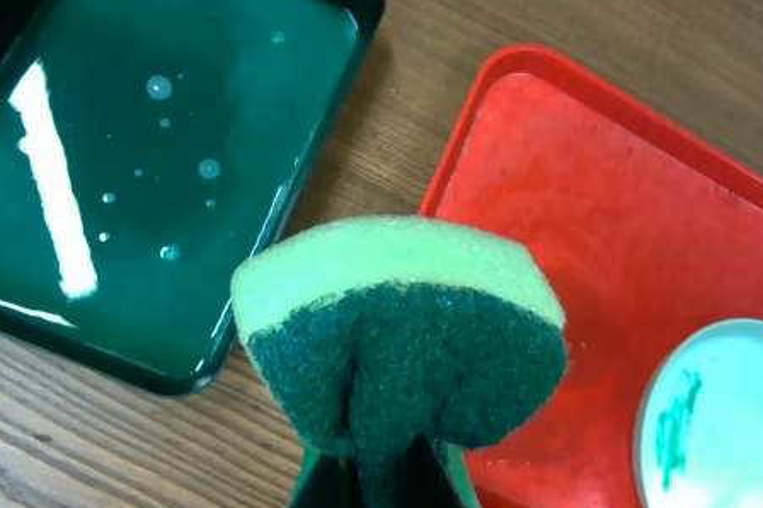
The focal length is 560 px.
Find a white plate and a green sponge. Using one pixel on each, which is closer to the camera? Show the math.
White plate: pixel (745, 415), depth ≈ 38.2 cm
Green sponge: pixel (401, 317), depth ≈ 7.4 cm
Comparison: 7.4 < 38.2
Closer: green sponge
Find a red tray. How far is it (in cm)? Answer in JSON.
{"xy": [676, 246], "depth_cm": 39.4}
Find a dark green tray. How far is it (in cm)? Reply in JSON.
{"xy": [79, 173], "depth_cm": 30.2}
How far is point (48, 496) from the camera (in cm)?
27.7
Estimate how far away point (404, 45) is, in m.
0.37
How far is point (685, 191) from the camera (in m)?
0.40
